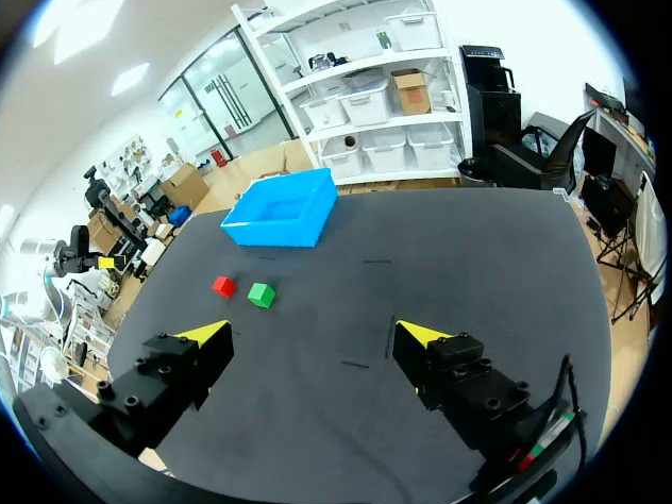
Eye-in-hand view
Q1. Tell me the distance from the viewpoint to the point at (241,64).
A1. 232.8 centimetres

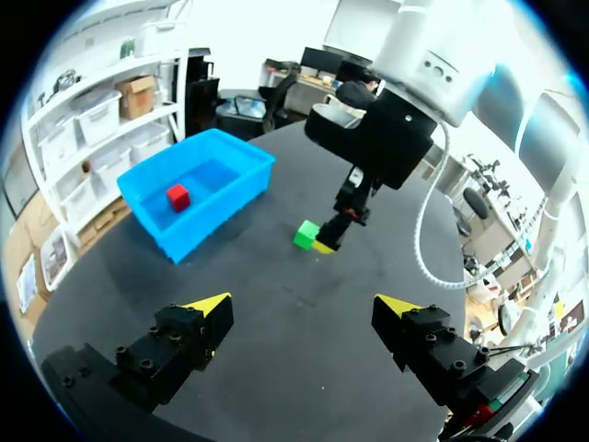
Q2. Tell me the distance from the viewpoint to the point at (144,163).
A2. 22.7 centimetres

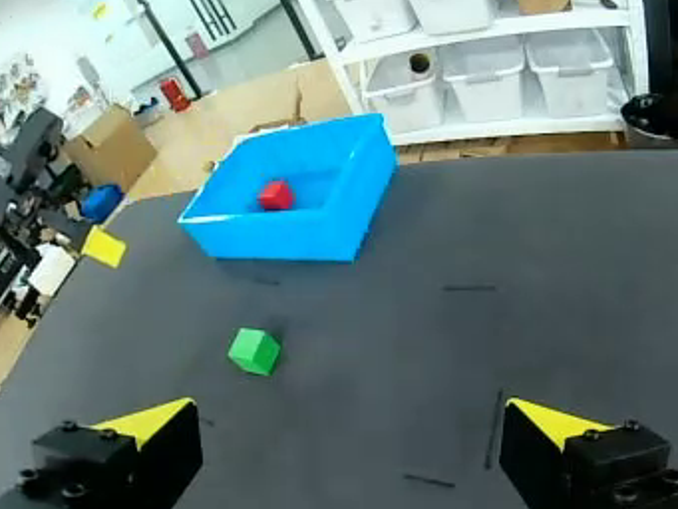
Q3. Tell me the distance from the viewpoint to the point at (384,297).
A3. 36.9 centimetres

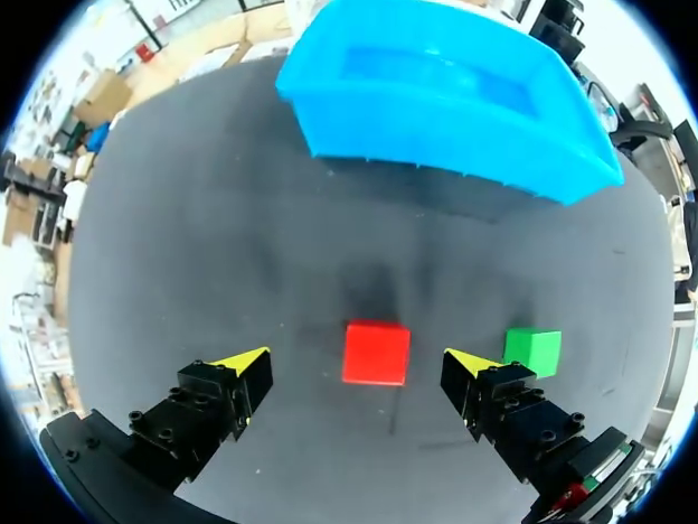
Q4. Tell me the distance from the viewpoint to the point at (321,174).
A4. 14.9 centimetres

